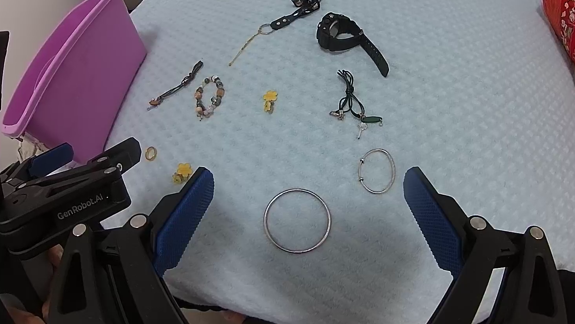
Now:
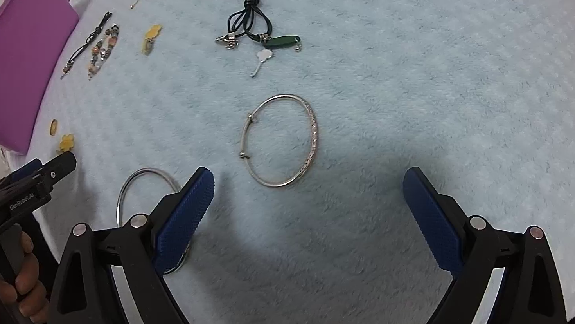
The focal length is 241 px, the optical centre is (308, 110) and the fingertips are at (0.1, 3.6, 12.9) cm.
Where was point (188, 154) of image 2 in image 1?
[325, 180]
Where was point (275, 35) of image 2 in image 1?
[367, 115]
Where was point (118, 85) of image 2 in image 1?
[245, 132]
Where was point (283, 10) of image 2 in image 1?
[367, 98]
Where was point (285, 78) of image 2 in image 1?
[376, 141]
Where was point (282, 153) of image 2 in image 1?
[379, 178]
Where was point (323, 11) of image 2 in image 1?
[390, 102]
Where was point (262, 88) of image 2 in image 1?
[364, 145]
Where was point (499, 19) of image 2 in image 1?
[484, 103]
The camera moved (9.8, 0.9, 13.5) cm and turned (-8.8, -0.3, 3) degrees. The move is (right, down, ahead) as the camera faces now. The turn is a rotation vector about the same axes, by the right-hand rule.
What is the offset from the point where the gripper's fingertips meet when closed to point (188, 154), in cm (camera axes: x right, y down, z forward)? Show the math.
Same point in image 1: (325, 180)
Lens distortion: too large to triangulate
Estimated depth: about 13.5 cm
Right of the camera: about -7.5 cm
Down from the camera: about 2.7 cm
From the fingertips = (right, down, depth) - fingertips = (-7.5, 2.7, 13.5) - (0.1, 3.6, 12.9) = (-7.6, -0.9, 0.6) cm
Between the fingers? no
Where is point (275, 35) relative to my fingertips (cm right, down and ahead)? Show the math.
Same point in image 1: (367, 115)
Lens distortion: small
Without the rotation = (367, 115) rotated by (8.8, 0.3, -3) degrees = (368, 75)
Disparity in x = 368 - 275 = 93 px
Pixels from centre = 368 - 308 = 60 px
Depth = (focal length * move right - pixels from centre * move ahead) / disparity = (241 * 9.8 - 60 * 13.5) / 93 = (2361.8 - 810) / 93 = 1551.8 / 93 = 16.7 cm
Right of the camera: about -2.4 cm
Down from the camera: about -5.4 cm
From the fingertips = (right, down, depth) - fingertips = (-2.4, -5.4, 16.7) - (0.1, 3.6, 12.9) = (-2.5, -9.0, 3.8) cm
Between the fingers? no
